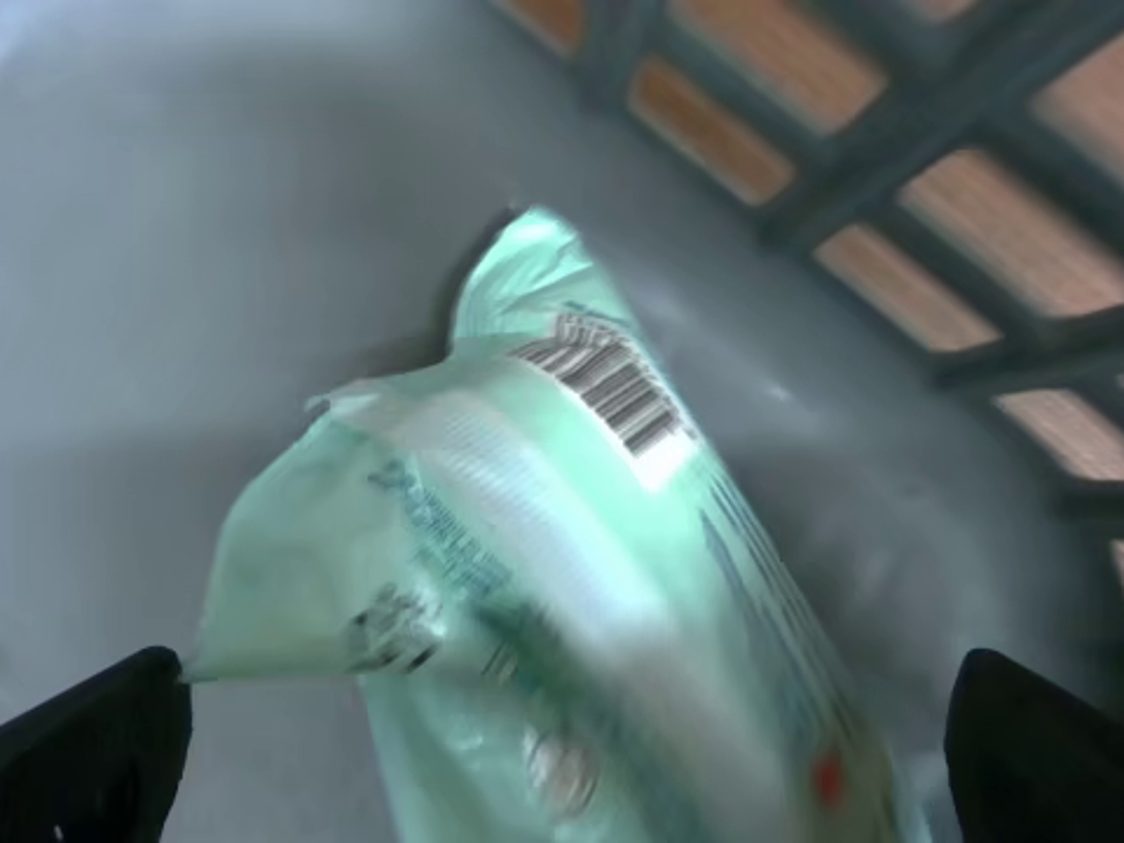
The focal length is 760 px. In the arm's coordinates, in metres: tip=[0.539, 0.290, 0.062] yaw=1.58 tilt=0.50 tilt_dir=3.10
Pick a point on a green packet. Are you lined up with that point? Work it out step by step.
Green packet: pixel (495, 549)
Spot straight below the gripper: (547, 643)
Offset right in the image: about -0.009 m
Offset up in the image: about 0.015 m
Image right, in the arm's axes = (cos(yaw), sin(yaw)) = (cos(1.58), sin(1.58)) = (-0.009, 1.000)
Image up, in the arm's axes = (-sin(yaw), cos(yaw)) = (-1.000, -0.009)
Move = offset right * image right + offset up * image up = -0.009 * (-0.009, 1.000) + 0.015 * (-1.000, -0.009) = (-0.015, -0.009) m
Target = tip + move = (0.539, 0.290) + (-0.015, -0.009) = (0.524, 0.281) m
Length of the move = sqrt((-0.015)^2 + (-0.009)^2) = 0.017 m
Lined up (within 0.02 m)? 0.017 < 0.02, so yes
